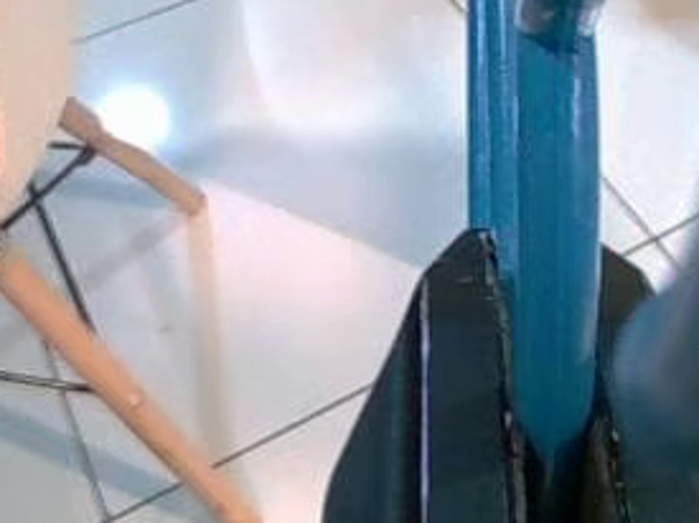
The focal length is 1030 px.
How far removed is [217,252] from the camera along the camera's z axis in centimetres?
105.0

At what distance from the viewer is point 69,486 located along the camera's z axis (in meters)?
0.938

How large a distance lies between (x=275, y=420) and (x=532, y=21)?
2.964 ft

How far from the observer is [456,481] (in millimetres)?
70

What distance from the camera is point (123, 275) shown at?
3.423 ft

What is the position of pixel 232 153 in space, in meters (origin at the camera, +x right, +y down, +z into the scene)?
(-0.125, -0.118, 1.115)

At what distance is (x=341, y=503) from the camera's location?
0.074 m

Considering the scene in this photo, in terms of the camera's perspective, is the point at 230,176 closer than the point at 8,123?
No

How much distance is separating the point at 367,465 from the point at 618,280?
31 millimetres

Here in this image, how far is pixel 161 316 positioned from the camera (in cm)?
101.7

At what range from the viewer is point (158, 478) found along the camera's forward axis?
36.84 inches

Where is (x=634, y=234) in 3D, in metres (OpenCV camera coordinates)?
(0.284, -0.027, 1.020)

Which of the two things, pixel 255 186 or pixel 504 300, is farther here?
pixel 255 186

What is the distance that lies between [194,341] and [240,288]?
67mm

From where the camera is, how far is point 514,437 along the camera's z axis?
7.4cm

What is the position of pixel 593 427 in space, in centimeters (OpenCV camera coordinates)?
(1.8, 1.2, 7.6)

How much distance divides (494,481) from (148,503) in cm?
89.5

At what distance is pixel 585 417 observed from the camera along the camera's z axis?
7.6 cm

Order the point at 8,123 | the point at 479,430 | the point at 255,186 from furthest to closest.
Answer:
the point at 255,186 > the point at 8,123 > the point at 479,430

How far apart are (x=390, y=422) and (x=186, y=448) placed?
767 mm

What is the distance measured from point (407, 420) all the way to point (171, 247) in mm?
997

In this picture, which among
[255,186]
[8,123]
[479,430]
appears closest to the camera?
[479,430]
